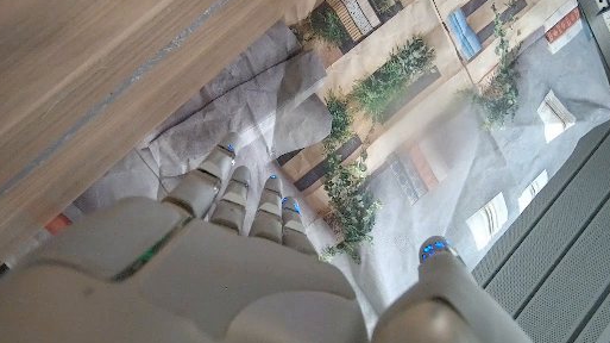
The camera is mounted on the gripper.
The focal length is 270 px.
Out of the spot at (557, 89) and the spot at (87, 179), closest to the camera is the spot at (87, 179).
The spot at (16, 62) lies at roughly 174 millimeters from the camera.
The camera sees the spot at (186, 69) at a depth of 416 millimeters.
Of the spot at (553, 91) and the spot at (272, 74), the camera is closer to the spot at (272, 74).
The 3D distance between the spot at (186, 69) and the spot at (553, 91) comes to 1007 millimeters.
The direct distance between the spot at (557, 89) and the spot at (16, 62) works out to 1161 millimeters.
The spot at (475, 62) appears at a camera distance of 732 millimeters.
